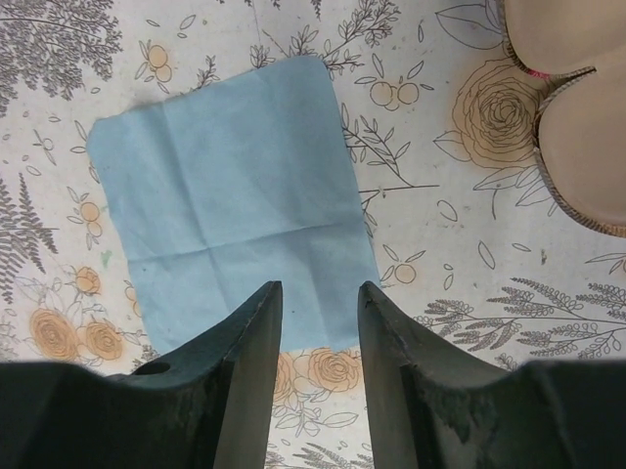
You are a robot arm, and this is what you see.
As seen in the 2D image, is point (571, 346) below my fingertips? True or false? True.
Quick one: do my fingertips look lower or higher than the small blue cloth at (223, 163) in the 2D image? Lower.
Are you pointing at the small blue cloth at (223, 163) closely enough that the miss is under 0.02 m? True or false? False.
